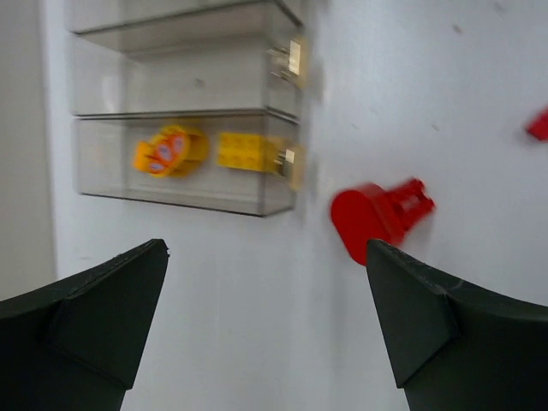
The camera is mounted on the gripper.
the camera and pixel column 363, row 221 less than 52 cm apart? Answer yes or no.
Yes

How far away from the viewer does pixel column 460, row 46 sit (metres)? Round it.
Around 0.24 m

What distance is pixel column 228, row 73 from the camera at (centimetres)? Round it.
Around 33 cm

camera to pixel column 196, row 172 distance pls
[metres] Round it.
Around 0.36 m

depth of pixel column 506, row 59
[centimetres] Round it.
Around 23 cm

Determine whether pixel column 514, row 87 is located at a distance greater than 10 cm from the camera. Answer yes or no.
Yes

